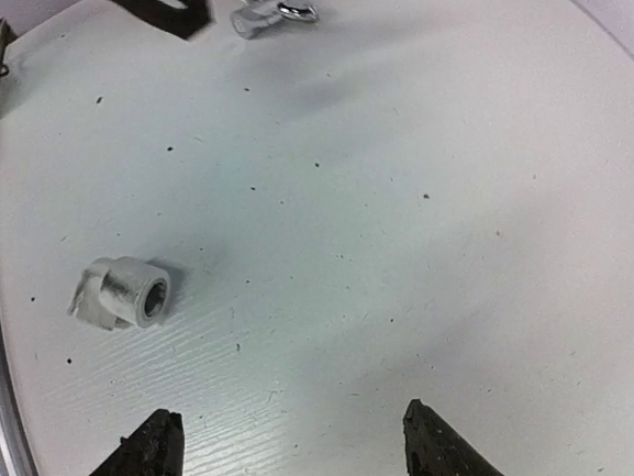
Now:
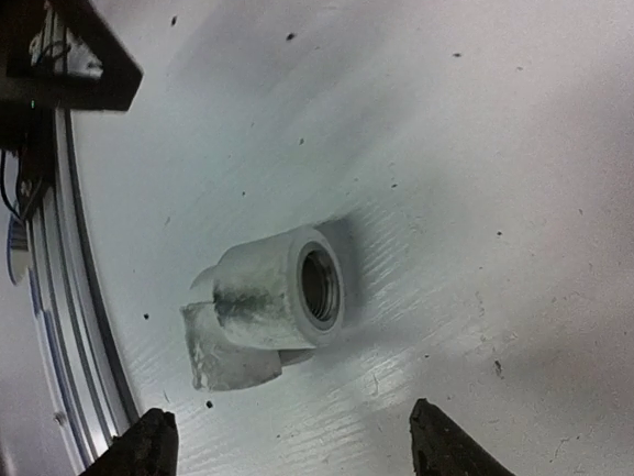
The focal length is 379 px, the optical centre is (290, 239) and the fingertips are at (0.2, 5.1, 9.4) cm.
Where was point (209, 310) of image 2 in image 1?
[99, 279]
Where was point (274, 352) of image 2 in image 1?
[115, 318]
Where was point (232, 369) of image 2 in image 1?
[92, 313]
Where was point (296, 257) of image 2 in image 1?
[151, 281]
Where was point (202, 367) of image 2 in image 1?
[79, 303]
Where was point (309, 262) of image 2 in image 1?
[156, 287]
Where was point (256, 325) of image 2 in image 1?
[117, 300]
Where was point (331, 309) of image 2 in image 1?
[156, 309]
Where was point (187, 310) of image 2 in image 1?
[88, 271]
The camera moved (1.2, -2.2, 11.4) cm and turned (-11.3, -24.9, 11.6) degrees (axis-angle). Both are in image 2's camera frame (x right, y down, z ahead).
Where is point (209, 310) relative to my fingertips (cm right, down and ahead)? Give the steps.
In image 1: (99, 279)
Lens distortion: too large to triangulate
Depth ≈ 12.0 cm
Right of the camera = (x - centre x) * depth / focal length = (209 - 290) * 12.0 / 379 = -2.6 cm
Down from the camera = (y - centre y) * depth / focal length = (310 - 239) * 12.0 / 379 = 2.2 cm
Offset = (right, down, depth) - fingertips = (-2.6, 2.2, 12.0) - (0.2, 5.1, 9.4) = (-2.8, -2.9, 2.6) cm
Is that point where the fingertips would close? no
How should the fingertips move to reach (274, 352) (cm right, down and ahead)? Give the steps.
In image 1: (115, 318)
Lens distortion: too large to triangulate
Depth ≈ 12.5 cm
Right of the camera = (x - centre x) * depth / focal length = (274 - 290) * 12.5 / 379 = -0.5 cm
Down from the camera = (y - centre y) * depth / focal length = (352 - 239) * 12.5 / 379 = 3.7 cm
Offset = (right, down, depth) - fingertips = (-0.5, 3.7, 12.5) - (0.2, 5.1, 9.4) = (-0.7, -1.4, 3.1) cm
Is that point where the fingertips would close? no
